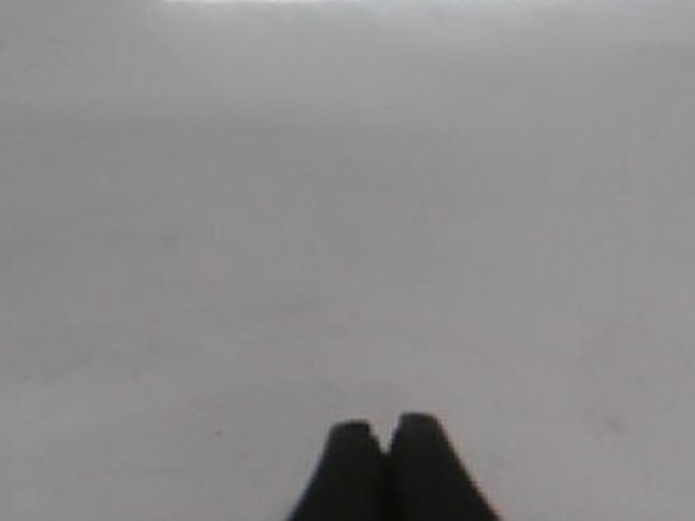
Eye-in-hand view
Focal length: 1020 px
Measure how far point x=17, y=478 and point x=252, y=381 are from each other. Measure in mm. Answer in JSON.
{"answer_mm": 35}

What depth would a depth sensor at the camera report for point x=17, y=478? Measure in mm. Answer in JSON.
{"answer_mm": 146}

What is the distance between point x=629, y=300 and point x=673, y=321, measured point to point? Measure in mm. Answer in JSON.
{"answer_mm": 7}

